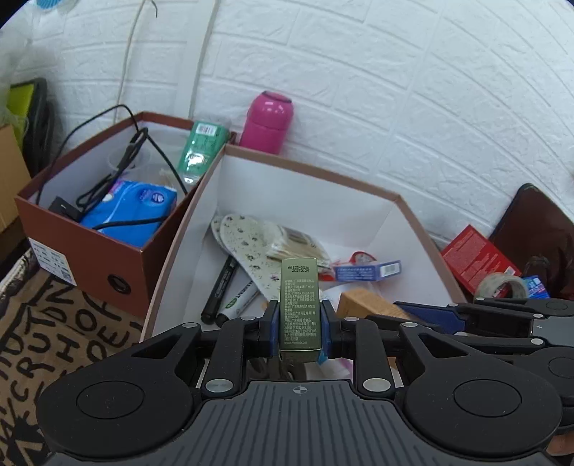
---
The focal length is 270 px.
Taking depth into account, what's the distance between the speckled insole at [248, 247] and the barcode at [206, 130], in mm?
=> About 173 mm
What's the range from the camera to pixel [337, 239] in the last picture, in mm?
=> About 414 mm
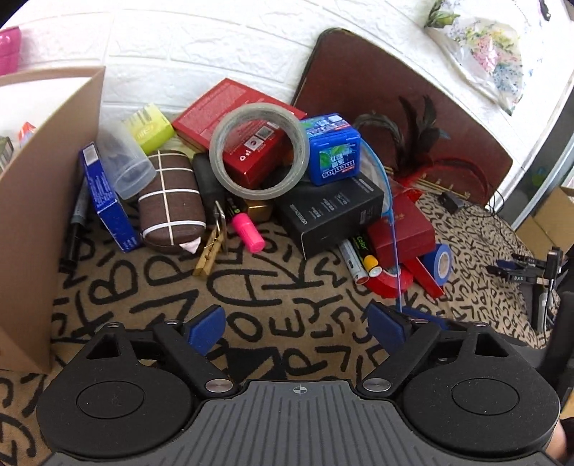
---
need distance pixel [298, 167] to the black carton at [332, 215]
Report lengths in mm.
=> About 55 mm
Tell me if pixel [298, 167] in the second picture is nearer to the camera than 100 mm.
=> No
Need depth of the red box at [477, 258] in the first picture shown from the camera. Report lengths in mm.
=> About 375 mm
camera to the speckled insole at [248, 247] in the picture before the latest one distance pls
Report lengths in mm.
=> About 314 mm
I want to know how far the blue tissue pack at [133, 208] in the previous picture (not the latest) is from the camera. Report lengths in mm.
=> About 250 mm
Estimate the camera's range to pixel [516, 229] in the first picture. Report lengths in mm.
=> About 446 mm
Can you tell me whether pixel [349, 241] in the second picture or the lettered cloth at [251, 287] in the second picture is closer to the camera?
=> The lettered cloth at [251, 287] in the second picture
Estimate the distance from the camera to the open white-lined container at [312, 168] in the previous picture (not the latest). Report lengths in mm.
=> About 343 mm
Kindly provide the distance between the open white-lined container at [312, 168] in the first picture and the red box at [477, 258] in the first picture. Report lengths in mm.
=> About 309 mm
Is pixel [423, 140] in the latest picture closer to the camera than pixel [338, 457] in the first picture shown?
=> No
